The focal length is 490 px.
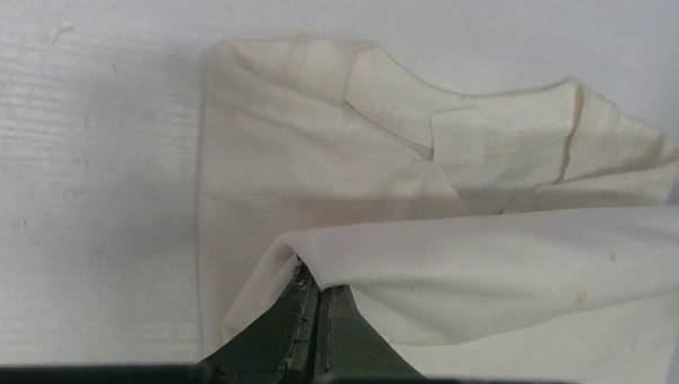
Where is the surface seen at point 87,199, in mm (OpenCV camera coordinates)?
(-96, 3, 186)

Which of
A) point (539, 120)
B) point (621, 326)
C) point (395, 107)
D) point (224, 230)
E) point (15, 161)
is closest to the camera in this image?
point (15, 161)

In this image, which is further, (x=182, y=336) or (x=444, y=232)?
(x=182, y=336)

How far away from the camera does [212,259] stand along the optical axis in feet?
0.676

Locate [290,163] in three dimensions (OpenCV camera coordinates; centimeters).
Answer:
(-2.1, -1.2, 21.2)

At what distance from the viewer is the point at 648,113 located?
304 mm

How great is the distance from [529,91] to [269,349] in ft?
0.745

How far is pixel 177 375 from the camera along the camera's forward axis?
0.033 metres

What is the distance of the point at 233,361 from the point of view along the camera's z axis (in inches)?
3.05

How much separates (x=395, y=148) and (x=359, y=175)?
0.022 meters

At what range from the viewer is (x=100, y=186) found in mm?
188

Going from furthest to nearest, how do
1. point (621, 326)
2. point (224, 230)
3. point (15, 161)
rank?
point (621, 326), point (224, 230), point (15, 161)

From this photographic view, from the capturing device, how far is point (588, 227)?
20.7cm

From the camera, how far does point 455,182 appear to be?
0.815 feet

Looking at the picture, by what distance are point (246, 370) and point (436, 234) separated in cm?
12.1

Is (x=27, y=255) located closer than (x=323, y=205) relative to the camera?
Yes

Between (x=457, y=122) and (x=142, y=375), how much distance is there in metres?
0.228

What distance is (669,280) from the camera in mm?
212

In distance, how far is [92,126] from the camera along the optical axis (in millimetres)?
184

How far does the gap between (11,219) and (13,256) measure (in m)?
0.014

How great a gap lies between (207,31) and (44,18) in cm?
5.6

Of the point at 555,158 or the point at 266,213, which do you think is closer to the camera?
the point at 266,213

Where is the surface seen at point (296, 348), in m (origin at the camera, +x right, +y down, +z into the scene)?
(-0.007, 0.027, 0.085)
